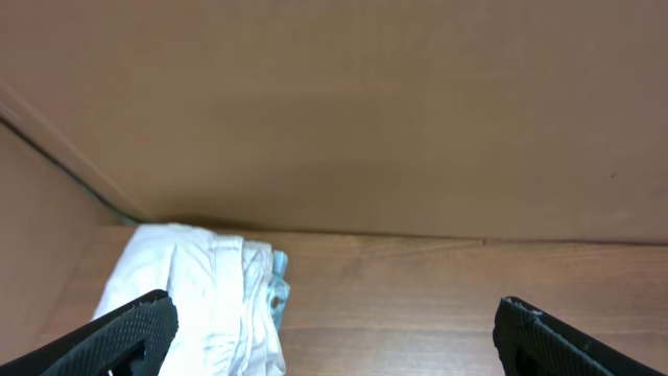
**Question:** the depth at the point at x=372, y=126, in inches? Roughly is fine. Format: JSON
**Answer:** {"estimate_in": 15}

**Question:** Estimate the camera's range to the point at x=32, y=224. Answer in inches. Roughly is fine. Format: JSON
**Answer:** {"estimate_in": 20}

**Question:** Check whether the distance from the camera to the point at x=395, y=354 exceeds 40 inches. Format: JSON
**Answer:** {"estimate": false}

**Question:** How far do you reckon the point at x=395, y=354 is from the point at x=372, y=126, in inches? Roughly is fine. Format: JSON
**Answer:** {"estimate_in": 14}

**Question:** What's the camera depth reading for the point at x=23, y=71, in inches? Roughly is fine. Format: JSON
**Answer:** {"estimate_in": 14}

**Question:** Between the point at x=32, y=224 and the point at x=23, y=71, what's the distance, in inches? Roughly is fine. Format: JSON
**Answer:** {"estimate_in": 11}

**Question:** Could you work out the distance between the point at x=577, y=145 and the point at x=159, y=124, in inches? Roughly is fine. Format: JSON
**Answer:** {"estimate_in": 19}

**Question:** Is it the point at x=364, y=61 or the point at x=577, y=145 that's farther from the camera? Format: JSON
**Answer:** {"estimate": "point at x=577, y=145"}

